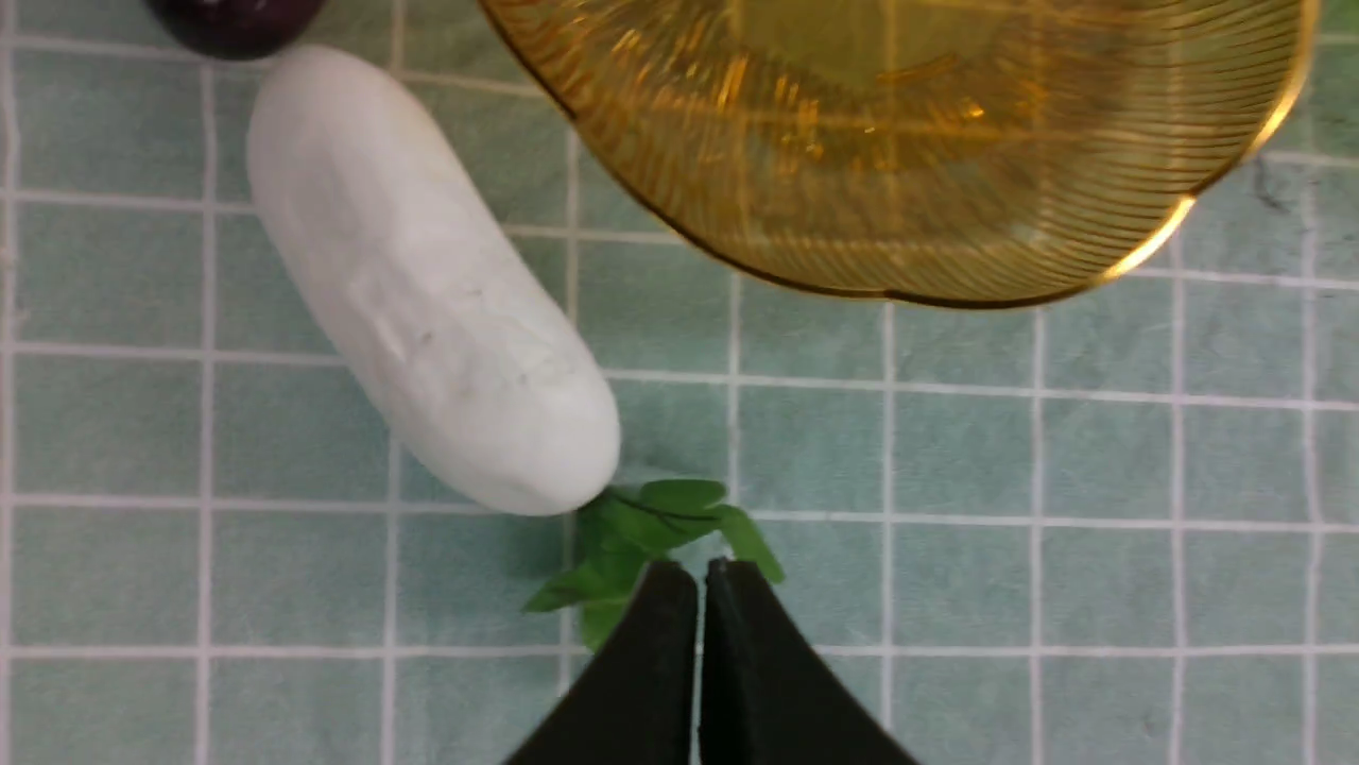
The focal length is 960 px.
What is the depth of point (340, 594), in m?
0.258
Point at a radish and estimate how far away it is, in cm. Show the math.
Location: (441, 320)
Edges: (273, 70), (570, 509)
Size in the image = √((570 - 273)² + (509 - 70)²) = 530 px
Physical size ≈ 12.3 cm
Distance from the camera = focal length × physical size / size in the image = 960 × 12.3 / 530 = 22.3 cm
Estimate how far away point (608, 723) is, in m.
0.080
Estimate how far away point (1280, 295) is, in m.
0.310
